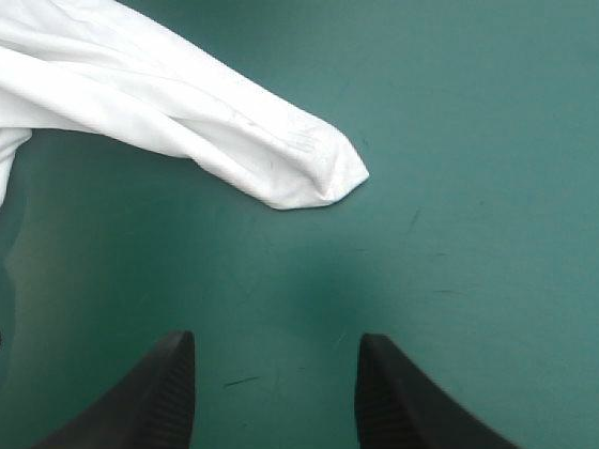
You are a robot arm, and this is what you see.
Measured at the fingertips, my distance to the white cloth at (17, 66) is 303 millimetres.
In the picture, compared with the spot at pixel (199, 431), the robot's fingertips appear higher.
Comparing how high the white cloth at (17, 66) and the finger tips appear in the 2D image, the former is higher.
